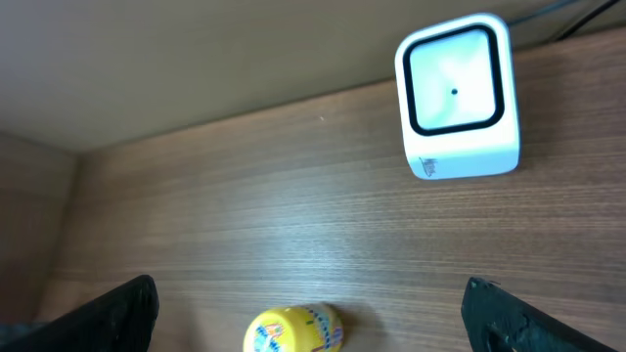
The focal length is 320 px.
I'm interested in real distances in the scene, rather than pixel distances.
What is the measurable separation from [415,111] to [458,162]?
59 mm

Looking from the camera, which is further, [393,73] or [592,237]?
[393,73]

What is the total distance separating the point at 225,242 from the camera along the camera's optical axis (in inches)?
17.50

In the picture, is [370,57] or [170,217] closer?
[370,57]

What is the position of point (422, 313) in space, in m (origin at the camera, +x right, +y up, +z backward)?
(0.106, -0.131, -0.299)

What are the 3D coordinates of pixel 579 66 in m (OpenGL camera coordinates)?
(0.249, 0.101, -0.290)

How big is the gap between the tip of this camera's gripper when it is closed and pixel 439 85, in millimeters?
237

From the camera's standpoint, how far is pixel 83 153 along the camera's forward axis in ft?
2.390

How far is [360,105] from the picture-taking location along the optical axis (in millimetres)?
396

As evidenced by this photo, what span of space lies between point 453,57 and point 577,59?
0.432 feet

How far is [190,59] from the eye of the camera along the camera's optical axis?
0.396 meters

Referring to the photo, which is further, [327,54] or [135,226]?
[135,226]

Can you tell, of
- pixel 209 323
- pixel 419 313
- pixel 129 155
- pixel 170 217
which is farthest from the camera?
pixel 129 155

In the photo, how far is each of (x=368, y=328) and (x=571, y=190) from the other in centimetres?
22.3

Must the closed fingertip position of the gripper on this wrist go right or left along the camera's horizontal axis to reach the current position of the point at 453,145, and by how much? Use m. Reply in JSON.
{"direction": "right", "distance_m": 0.121}

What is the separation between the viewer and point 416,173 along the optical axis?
12.50 inches

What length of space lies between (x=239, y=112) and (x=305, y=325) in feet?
1.137

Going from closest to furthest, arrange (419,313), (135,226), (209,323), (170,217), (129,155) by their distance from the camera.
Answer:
1. (419,313)
2. (209,323)
3. (170,217)
4. (135,226)
5. (129,155)

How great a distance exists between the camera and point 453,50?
0.265 m

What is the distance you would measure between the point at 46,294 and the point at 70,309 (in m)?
0.112

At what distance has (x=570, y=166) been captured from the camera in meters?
0.273

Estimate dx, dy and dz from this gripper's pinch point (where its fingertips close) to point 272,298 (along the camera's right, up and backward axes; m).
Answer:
(-0.045, -0.115, -0.288)

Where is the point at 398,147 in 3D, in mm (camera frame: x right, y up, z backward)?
(99, 32, -356)

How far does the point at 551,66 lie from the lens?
0.989 ft

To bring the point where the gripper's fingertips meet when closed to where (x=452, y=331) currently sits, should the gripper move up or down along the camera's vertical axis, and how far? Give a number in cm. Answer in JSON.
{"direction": "down", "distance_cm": 10.6}

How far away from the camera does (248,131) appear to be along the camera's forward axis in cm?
48.2

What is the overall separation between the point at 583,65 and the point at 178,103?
1.657 feet
